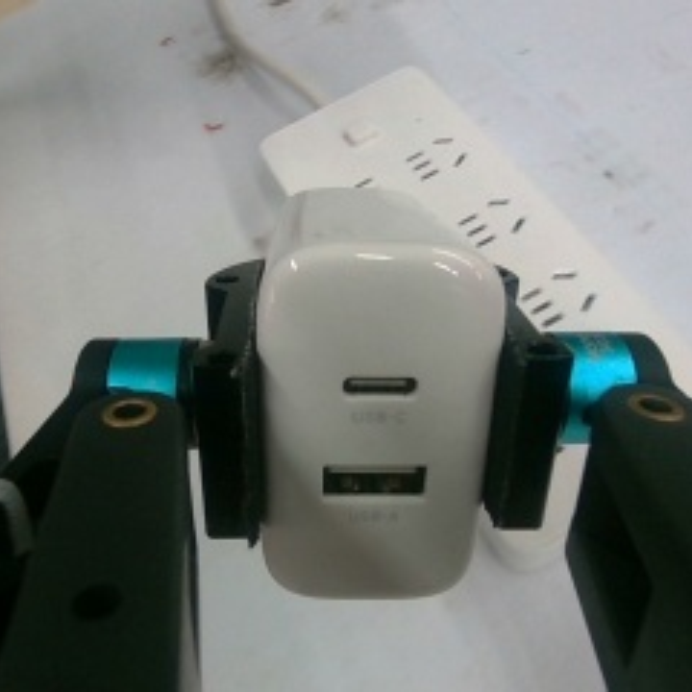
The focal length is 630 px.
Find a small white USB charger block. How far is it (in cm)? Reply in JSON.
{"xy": [379, 321], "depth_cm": 8.7}
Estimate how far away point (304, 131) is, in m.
0.28
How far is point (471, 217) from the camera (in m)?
0.24
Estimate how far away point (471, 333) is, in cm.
8.7
